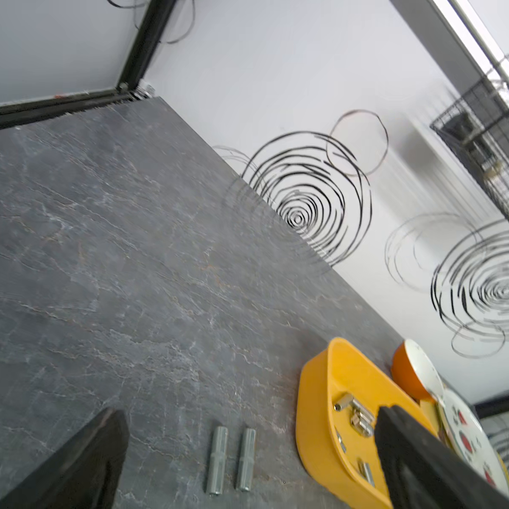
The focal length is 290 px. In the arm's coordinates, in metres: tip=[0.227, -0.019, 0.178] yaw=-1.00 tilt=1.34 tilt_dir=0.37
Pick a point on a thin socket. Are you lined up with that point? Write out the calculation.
Thin socket: pixel (220, 435)
Going straight down, the gripper lands at: (79, 493)
Error right in the picture ≈ 0.103 m
Error up in the picture ≈ 0.048 m
Picture right, in the arm's axes = (cos(yaw), sin(yaw)) = (cos(-1.00), sin(-1.00)) = (0.540, -0.841)
Picture up, in the arm's axes = (-sin(yaw), cos(yaw)) = (0.841, 0.540)
Move = error right · picture right + error up · picture up = 0.103 · (0.540, -0.841) + 0.048 · (0.841, 0.540) = (0.096, -0.061) m
Target = tip + move = (0.227, -0.019) + (0.096, -0.061) = (0.323, -0.080) m
Length of the move = √(0.096² + (-0.061)²) = 0.114 m
Lined up (within 0.02 m)? 0.114 ≥ 0.02, so no
